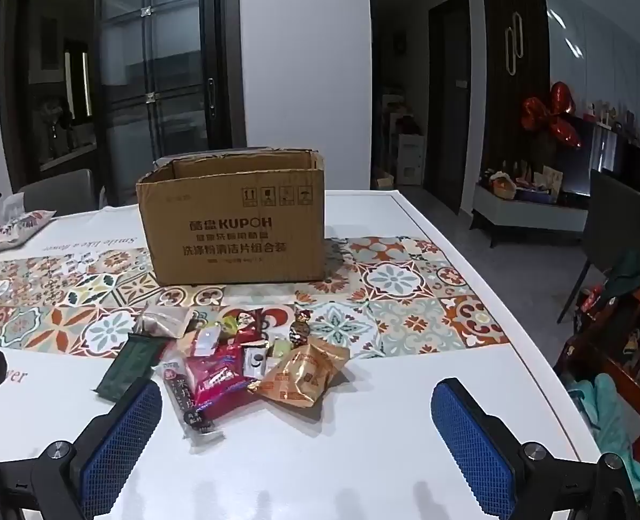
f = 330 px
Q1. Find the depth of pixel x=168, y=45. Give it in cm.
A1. Depth: 127.2 cm.

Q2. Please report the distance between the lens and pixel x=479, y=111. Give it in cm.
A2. Depth: 224.0 cm.

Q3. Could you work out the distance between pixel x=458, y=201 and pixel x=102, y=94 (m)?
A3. Looks like 2.869 m.

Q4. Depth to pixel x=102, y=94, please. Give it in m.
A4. Approximately 1.322 m.

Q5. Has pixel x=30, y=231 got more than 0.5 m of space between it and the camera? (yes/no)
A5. Yes

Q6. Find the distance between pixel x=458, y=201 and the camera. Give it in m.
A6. Pixel x=458, y=201 sits about 2.834 m away.

